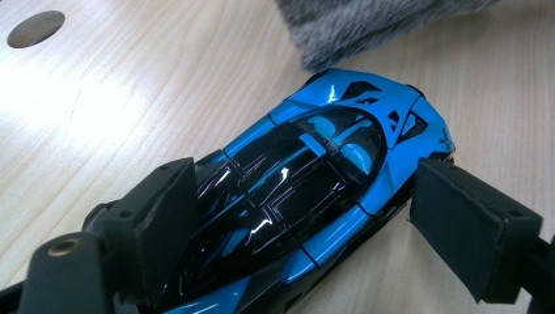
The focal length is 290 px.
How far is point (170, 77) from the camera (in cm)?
18.2
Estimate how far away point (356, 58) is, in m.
0.166
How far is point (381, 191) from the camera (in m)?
0.101
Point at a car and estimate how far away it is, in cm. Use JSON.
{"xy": [305, 185], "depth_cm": 9.5}
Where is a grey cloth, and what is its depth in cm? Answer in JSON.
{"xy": [338, 28], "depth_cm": 12.9}
